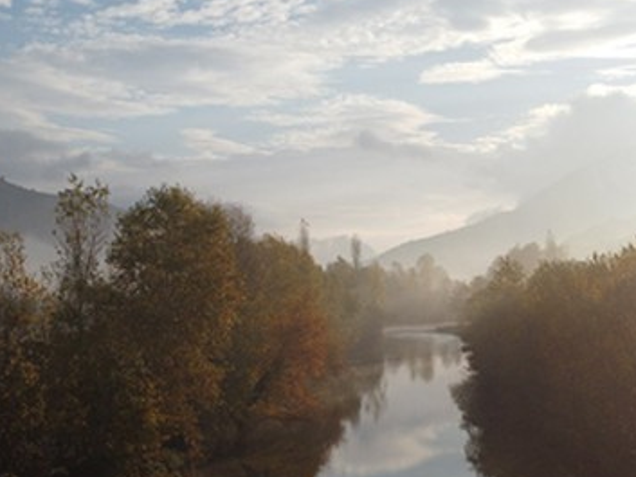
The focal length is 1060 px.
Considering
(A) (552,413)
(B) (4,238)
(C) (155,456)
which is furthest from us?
(A) (552,413)

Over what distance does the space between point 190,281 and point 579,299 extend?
1088 inches

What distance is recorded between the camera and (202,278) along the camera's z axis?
58232 mm

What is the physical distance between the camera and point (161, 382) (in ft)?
183

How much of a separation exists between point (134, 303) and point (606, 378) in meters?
26.9

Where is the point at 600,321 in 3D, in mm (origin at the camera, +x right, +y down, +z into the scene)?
(16073, 4711, 59204)

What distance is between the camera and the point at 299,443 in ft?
251

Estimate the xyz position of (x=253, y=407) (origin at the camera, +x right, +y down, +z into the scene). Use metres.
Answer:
(-4.63, 12.19, 76.27)

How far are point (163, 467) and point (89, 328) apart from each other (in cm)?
833

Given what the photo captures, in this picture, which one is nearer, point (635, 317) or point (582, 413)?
point (635, 317)

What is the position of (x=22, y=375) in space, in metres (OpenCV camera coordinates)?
(-12.22, 5.70, 44.67)

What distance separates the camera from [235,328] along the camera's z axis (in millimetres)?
72429

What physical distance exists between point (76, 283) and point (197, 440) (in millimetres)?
12707

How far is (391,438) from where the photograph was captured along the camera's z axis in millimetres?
78118

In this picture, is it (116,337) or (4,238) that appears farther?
(116,337)

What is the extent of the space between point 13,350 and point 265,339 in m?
33.4

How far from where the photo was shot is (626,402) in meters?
58.4

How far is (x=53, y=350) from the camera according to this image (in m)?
52.2

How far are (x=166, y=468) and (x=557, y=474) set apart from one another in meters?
23.4

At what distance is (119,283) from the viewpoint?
58292 mm

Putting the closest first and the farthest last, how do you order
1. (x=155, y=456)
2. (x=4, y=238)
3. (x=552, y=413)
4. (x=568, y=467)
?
1. (x=4, y=238)
2. (x=155, y=456)
3. (x=568, y=467)
4. (x=552, y=413)

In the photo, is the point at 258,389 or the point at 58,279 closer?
the point at 58,279

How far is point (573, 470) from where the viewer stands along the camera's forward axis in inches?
2455
